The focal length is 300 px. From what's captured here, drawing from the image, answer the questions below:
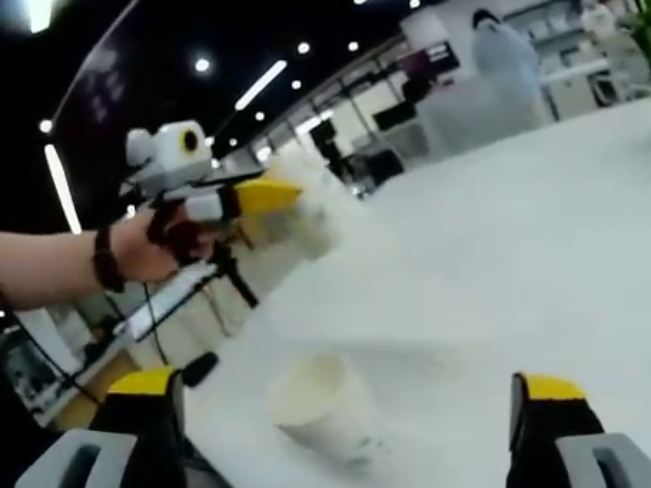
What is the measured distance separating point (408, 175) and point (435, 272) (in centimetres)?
85.3

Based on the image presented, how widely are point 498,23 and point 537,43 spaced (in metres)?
2.473

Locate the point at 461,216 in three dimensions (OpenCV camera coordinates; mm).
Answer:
(281, -56, 585)

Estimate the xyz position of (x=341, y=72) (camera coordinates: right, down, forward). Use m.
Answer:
(0.258, -3.272, 5.132)

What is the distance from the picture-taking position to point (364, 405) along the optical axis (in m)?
0.197

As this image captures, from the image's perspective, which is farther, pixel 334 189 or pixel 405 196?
pixel 405 196

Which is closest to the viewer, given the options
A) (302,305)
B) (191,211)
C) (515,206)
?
(191,211)

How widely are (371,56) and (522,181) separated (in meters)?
5.576

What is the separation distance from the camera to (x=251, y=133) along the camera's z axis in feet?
18.765

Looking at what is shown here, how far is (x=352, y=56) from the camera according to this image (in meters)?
4.895

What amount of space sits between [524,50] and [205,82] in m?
3.858

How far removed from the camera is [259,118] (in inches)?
220.69

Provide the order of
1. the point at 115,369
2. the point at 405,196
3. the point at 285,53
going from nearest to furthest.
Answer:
the point at 405,196, the point at 115,369, the point at 285,53

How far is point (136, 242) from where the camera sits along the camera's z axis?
267mm

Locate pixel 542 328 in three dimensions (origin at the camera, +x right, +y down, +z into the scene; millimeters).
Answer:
(218, 87, 242)

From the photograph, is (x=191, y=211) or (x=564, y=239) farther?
(x=564, y=239)

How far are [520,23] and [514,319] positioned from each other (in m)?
5.046

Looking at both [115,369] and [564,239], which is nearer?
[564,239]

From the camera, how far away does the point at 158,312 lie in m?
0.644

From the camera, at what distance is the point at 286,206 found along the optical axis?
0.233 metres

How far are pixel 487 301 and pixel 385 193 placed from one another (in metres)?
0.835

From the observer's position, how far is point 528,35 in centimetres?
294.4

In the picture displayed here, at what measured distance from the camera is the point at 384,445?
212mm
